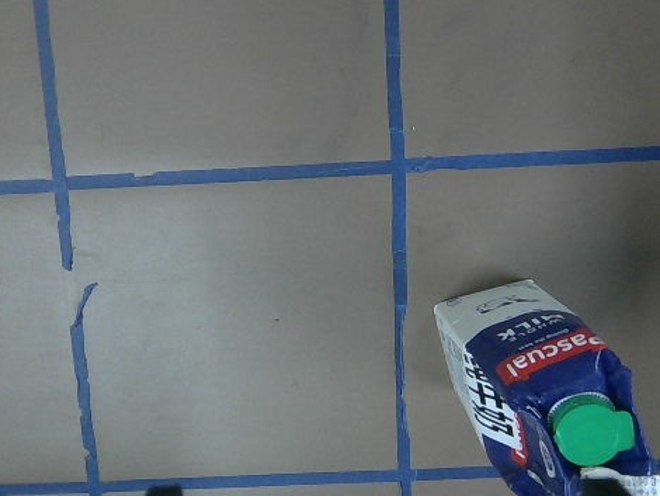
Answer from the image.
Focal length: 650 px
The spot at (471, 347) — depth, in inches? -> around 14.7 in
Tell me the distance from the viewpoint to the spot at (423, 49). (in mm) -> around 454 mm
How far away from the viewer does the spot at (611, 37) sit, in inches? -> around 17.8 in
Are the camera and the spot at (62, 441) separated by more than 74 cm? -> no
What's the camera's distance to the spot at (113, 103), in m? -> around 0.463 m
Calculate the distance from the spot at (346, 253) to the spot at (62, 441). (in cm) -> around 26.6 cm
